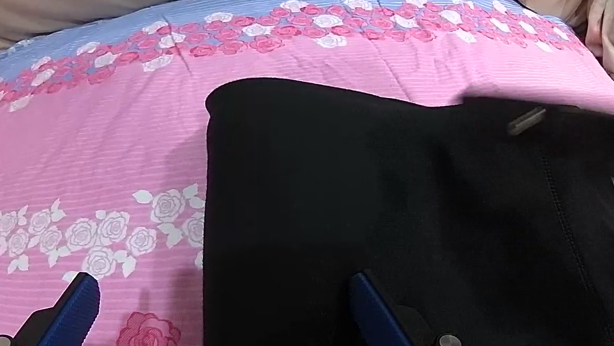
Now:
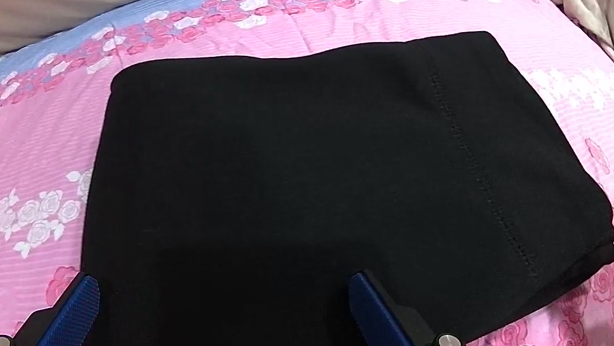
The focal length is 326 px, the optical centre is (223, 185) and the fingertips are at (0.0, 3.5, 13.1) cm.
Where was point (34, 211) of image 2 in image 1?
[90, 234]
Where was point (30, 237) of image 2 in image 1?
[86, 268]
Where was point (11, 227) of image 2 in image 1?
[57, 250]
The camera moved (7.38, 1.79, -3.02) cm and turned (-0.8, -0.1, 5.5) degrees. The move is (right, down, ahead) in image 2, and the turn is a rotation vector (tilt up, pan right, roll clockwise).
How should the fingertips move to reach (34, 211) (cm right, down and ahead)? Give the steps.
Match in image 1: (90, 234)
Lens distortion: too large to triangulate
Depth ≈ 25.2 cm
Right of the camera ≈ -16.5 cm
Down from the camera ≈ 2.3 cm
From the fingertips = (right, down, depth) - fingertips = (-16.5, 2.3, 25.2) - (0.0, 3.5, 13.1) = (-16.5, -1.2, 12.1) cm
Would the fingertips close on that exact spot? no
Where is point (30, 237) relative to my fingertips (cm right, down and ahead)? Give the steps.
Match in image 1: (86, 268)
Lens distortion: too large to triangulate
Depth ≈ 23.5 cm
Right of the camera ≈ -16.0 cm
Down from the camera ≈ 4.4 cm
From the fingertips = (right, down, depth) - fingertips = (-16.0, 4.4, 23.5) - (0.0, 3.5, 13.1) = (-16.0, 0.9, 10.4) cm
Would the fingertips close on that exact spot? no
